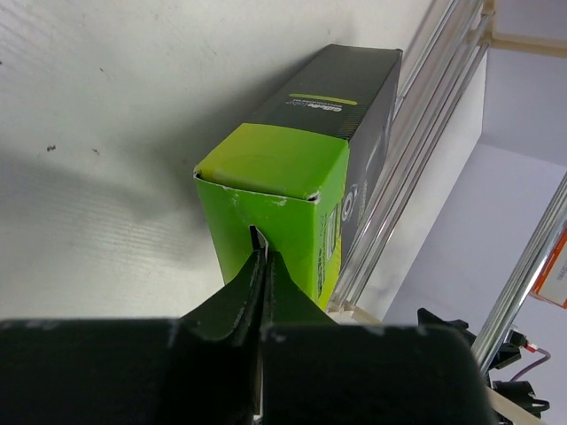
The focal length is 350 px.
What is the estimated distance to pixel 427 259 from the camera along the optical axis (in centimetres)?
93.7

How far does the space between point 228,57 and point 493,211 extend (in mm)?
904

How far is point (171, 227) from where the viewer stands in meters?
0.220

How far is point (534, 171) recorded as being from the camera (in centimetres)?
86.6

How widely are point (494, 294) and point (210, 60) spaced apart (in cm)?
90.9

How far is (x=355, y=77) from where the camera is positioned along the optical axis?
8.08 inches

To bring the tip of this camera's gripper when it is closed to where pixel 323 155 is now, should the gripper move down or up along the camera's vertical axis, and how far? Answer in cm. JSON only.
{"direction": "up", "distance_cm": 4.2}

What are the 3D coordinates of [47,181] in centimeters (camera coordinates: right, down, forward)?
(-10.4, -1.5, 15.3)

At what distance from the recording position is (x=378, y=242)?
0.511 meters

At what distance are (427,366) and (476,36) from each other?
0.531m

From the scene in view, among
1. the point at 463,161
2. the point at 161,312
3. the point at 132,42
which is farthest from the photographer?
the point at 463,161

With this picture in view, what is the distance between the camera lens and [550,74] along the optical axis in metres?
0.606

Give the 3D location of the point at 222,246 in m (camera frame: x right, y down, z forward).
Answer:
(-0.026, 0.013, 0.157)

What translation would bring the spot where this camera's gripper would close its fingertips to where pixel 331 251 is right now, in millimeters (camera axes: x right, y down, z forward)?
(30, 0, 24)

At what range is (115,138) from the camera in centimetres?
16.8

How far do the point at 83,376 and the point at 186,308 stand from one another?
248mm

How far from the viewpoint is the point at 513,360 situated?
1.794ft

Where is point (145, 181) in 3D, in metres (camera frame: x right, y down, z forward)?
(-0.075, -0.020, 0.192)

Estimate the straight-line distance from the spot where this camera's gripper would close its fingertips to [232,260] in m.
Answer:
0.021

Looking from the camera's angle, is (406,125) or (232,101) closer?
(232,101)

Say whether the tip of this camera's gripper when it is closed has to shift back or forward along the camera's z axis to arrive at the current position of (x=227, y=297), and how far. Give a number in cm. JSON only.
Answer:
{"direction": "back", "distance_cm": 5.7}

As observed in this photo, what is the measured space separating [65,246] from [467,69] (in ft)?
1.684

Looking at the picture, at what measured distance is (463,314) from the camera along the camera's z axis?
869mm

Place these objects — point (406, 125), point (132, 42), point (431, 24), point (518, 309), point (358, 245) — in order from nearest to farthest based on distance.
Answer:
1. point (132, 42)
2. point (518, 309)
3. point (431, 24)
4. point (406, 125)
5. point (358, 245)

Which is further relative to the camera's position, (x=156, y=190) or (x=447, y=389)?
(x=156, y=190)

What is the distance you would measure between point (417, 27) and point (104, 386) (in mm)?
431

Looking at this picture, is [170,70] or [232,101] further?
[232,101]
